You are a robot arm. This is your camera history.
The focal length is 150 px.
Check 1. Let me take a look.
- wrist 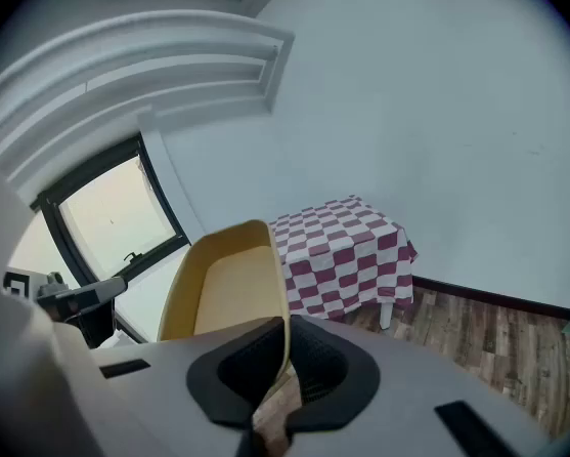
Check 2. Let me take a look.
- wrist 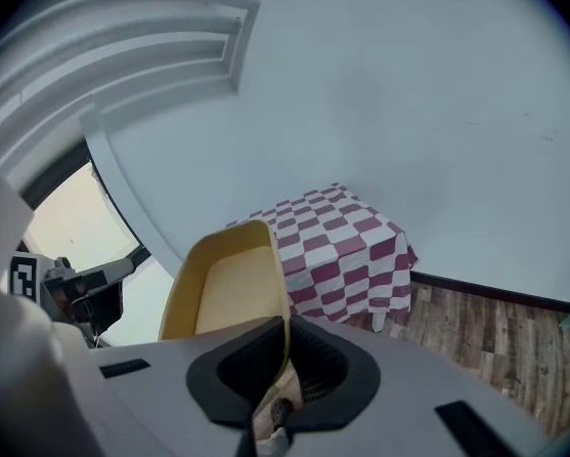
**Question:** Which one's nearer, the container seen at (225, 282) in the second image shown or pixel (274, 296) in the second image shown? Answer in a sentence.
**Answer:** That's pixel (274, 296) in the second image shown.

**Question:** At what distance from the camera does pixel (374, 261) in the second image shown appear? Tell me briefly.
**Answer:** Approximately 41.5 cm.

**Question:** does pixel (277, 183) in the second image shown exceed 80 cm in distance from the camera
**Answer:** Yes.

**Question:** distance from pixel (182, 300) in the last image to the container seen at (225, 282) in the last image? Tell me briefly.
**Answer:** Approximately 5.3 cm.

